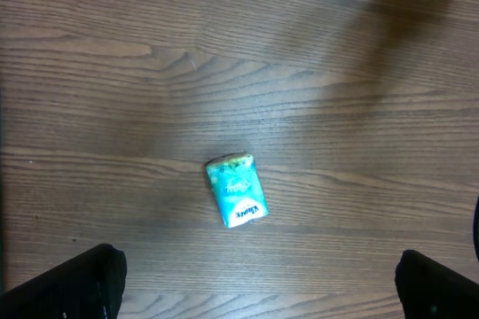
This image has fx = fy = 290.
the teal packet at <232, 173> camera depth:
31.0 cm.
the teal packet at <232, 173> lateral offset:
2.8 cm to the left.
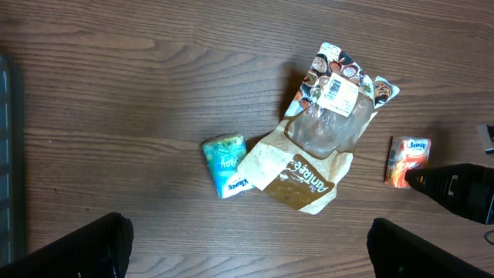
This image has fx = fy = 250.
the white label at <336, 100> camera depth:
29.6 cm.
the teal packet at <225, 150> lateral offset:
2.8 cm to the left.
